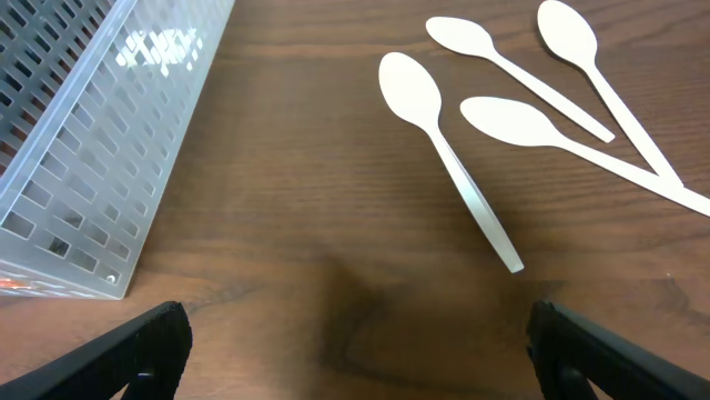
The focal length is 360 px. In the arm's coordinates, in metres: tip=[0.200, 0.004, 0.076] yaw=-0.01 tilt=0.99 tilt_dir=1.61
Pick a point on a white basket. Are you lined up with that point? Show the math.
White basket: pixel (107, 59)
Where the gripper would land if it went straight down: (364, 371)
Gap right in the image ≈ -0.123 m
Gap up in the image ≈ 0.130 m
Image right, in the arm's axes = (cos(yaw), sin(yaw)) = (cos(-0.01), sin(-0.01)) = (1.000, -0.010)
Image up, in the arm's axes = (-sin(yaw), cos(yaw)) = (0.010, 1.000)
Move = gap right × image right + gap up × image up = -0.123 × (1.000, -0.010) + 0.130 × (0.010, 1.000) = (-0.122, 0.131) m
Target = tip + move = (0.200, 0.004) + (-0.122, 0.131) = (0.078, 0.135) m
Length of the move = √((-0.122)² + 0.131²) = 0.179 m
Lined up (within 0.02 m)? 0.179 ≥ 0.02, so no
